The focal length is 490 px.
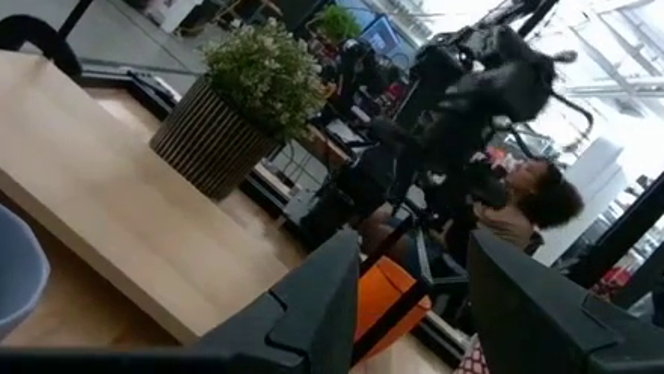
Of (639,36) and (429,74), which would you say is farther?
(639,36)

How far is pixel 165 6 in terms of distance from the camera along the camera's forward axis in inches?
154.45

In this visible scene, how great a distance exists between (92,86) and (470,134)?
1.647ft

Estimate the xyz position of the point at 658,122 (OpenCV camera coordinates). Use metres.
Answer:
(2.543, -0.496, 3.557)

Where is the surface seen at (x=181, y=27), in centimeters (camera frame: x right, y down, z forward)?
(-121.6, -130.1, 405.4)

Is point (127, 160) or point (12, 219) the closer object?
point (12, 219)

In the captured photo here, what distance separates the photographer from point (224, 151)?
25.26 inches

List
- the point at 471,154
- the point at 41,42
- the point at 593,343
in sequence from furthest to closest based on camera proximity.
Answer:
1. the point at 41,42
2. the point at 471,154
3. the point at 593,343

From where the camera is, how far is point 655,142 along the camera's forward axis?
3.52m

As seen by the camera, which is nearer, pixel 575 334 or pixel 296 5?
pixel 575 334

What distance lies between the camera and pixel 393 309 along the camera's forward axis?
0.32 m

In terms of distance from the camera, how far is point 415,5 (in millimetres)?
4078

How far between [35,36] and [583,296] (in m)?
0.69

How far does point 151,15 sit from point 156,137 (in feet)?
12.29

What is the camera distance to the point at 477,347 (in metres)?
0.67

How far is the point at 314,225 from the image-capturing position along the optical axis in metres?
0.78

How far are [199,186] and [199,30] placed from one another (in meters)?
3.98

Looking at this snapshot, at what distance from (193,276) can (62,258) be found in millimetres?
95

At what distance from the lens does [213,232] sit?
47.8 centimetres

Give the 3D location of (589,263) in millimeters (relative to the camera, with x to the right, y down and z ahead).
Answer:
(390, 116, 711)

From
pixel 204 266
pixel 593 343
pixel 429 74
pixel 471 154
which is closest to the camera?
pixel 593 343

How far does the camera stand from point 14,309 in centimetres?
21.5

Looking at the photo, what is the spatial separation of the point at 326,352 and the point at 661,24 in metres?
3.97
